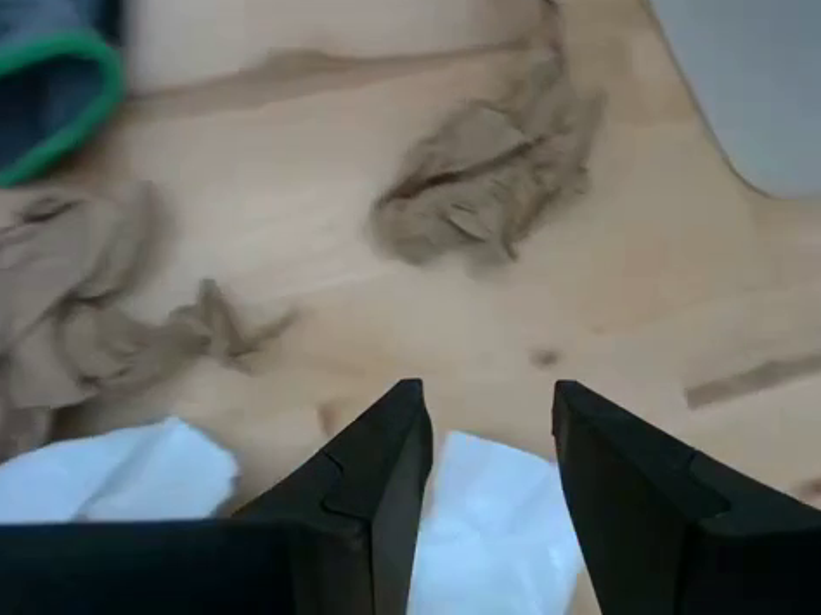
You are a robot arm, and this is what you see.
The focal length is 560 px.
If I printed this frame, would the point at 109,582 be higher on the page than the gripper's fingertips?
no

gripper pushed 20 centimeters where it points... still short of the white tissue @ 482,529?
no

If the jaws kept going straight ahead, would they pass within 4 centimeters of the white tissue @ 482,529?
no

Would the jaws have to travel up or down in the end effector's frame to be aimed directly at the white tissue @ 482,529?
down

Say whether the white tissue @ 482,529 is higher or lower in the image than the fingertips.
lower

